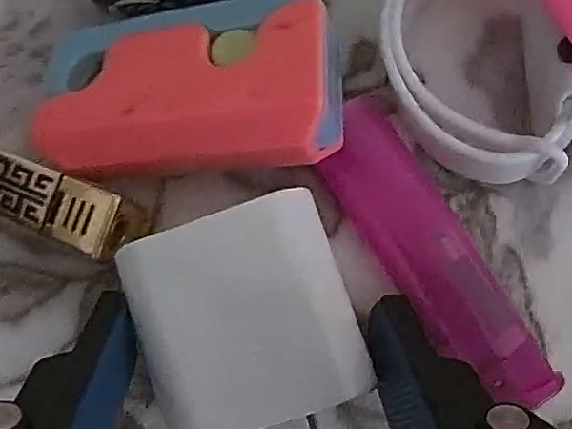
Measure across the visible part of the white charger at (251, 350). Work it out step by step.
Physical span: about 3.8 cm
Opposite edges: (153, 384), (354, 316)
Apparent span = sqrt((354 - 153)^2 + (384 - 316)^2) = 212 px
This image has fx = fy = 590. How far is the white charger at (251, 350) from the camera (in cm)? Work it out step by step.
Distance = focal length * physical span / apparent span = 590 * 3.8 / 212 = 10.6 cm
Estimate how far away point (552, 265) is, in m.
0.121
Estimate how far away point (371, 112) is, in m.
0.132
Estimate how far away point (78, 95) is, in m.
0.129
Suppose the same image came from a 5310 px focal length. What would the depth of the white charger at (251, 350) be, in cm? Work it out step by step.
Distance = focal length * physical span / apparent span = 5310 * 3.8 / 212 = 95.2 cm
